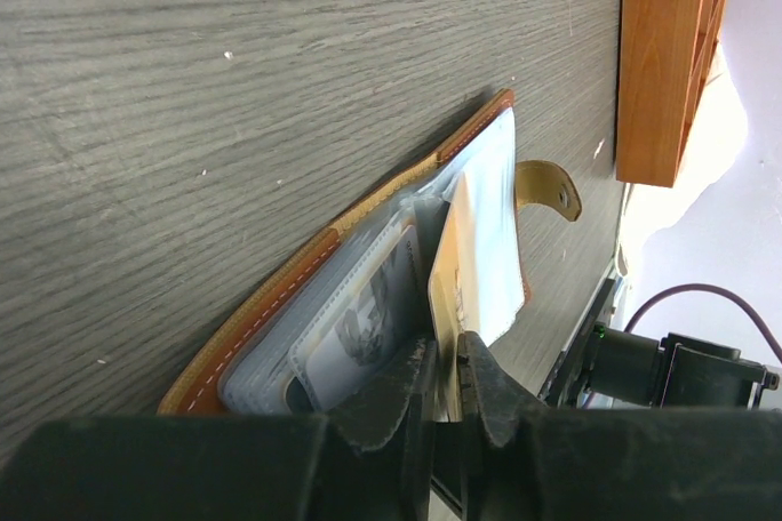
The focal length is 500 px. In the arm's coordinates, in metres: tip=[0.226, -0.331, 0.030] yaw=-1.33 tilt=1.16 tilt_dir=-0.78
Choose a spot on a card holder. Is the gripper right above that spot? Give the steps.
Card holder: pixel (365, 225)
Spot straight below the gripper: (392, 324)
Gap right in the image: about -0.018 m
Gap up in the image: about 0.037 m
Image right, in the arm's axes = (cos(yaw), sin(yaw)) = (cos(-1.33), sin(-1.33)) = (0.238, -0.971)
Image up, in the arm's axes = (-sin(yaw), cos(yaw)) = (0.971, 0.238)
Move = gap right * image right + gap up * image up = -0.018 * (0.238, -0.971) + 0.037 * (0.971, 0.238) = (0.032, 0.026) m
Target = tip + move = (0.226, -0.331) + (0.032, 0.026) = (0.258, -0.305) m
Length of the move = sqrt(0.032^2 + 0.026^2) = 0.041 m
Lined up (within 0.02 m)? 0.041 >= 0.02, so no
